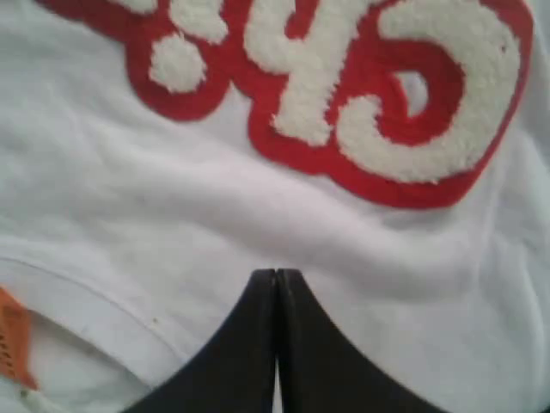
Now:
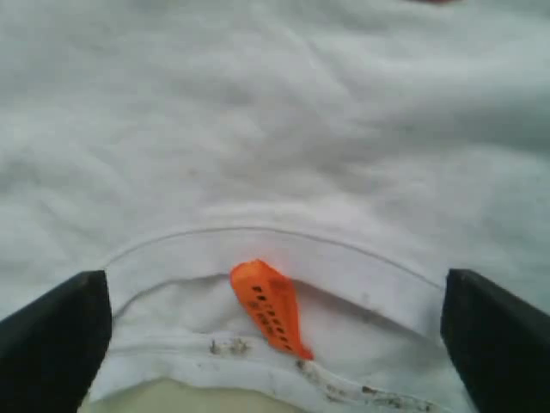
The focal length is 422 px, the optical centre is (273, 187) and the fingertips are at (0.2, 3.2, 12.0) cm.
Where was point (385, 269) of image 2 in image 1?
[110, 310]
